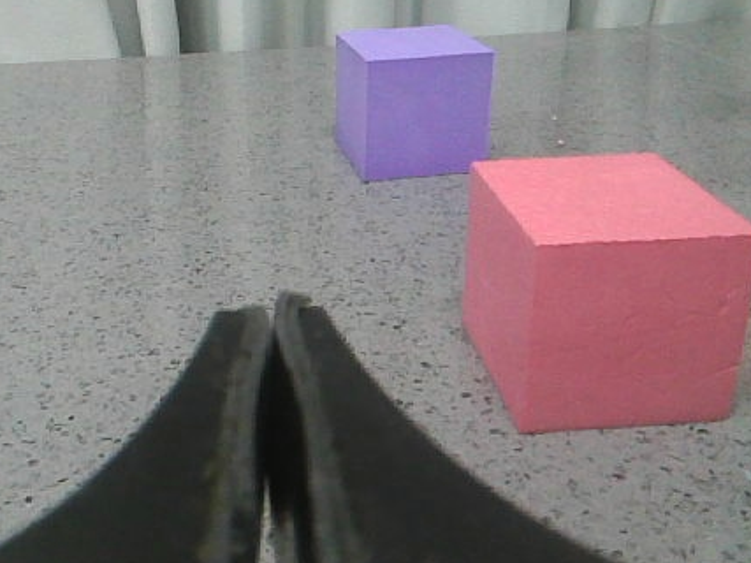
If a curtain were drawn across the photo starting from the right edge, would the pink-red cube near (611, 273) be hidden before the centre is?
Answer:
yes
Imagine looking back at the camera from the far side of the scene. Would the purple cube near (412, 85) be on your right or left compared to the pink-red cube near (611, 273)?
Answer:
right
